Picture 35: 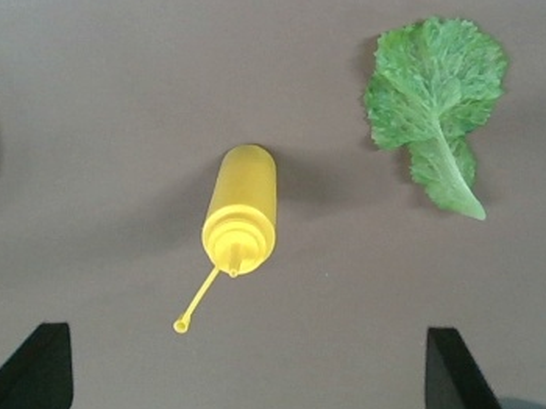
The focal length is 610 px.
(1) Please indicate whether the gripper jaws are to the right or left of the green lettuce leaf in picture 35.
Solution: Left.
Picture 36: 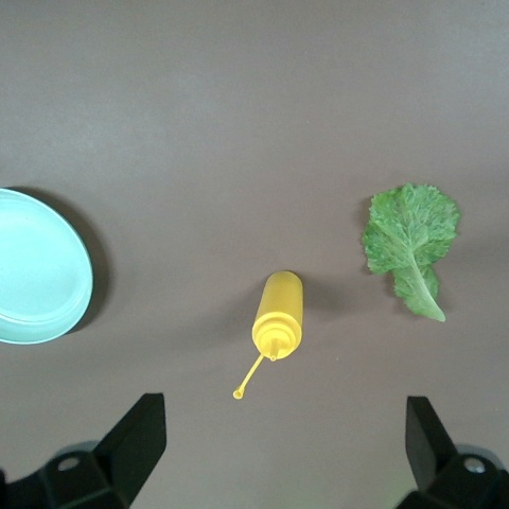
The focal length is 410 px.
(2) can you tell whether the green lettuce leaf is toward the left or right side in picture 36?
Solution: Right.
